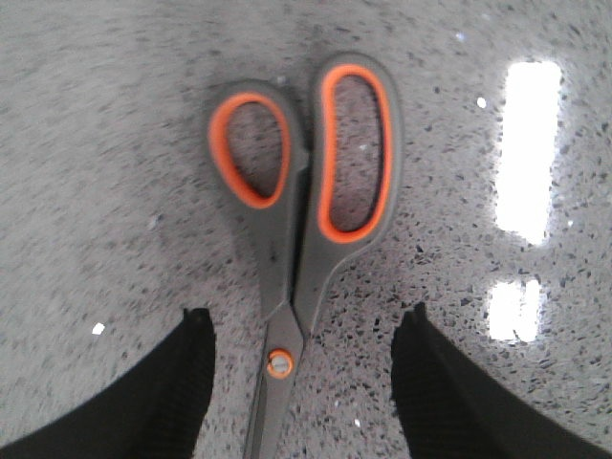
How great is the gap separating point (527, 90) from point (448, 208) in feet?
0.161

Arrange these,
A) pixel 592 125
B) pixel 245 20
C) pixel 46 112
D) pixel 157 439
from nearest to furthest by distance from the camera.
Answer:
pixel 157 439, pixel 592 125, pixel 245 20, pixel 46 112

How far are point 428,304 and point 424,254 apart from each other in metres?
0.020

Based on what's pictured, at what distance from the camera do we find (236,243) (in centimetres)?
19.7

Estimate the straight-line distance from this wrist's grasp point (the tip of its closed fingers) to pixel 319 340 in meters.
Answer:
0.082

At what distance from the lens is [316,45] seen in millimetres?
181

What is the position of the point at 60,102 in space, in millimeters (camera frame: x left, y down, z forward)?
(105, -46, 204)

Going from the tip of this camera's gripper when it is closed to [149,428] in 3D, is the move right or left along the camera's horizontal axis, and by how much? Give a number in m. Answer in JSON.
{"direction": "left", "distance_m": 0.022}

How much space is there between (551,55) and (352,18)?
0.071 meters

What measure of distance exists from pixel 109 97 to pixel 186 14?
0.155ft

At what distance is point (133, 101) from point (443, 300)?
5.85 inches

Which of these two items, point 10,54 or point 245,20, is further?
point 10,54

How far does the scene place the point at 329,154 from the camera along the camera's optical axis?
175mm

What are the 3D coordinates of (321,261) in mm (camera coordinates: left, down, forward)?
(-6, 19, 179)

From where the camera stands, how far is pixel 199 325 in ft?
0.332

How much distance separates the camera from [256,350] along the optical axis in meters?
0.201

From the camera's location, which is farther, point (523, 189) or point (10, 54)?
point (10, 54)

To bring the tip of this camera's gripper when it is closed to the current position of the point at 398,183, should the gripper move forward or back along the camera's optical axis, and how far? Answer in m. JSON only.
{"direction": "forward", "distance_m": 0.054}

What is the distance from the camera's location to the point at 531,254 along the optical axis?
0.173m

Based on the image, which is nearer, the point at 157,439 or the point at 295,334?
the point at 157,439

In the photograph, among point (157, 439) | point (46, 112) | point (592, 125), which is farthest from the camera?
point (46, 112)

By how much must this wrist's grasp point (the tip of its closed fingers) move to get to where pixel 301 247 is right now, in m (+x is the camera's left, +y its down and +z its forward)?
(0.002, -0.019, 0.066)

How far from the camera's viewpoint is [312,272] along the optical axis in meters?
0.180

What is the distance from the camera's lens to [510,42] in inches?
6.57

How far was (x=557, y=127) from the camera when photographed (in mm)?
166

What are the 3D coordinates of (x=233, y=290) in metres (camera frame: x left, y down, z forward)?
(0.031, 0.034, 0.200)
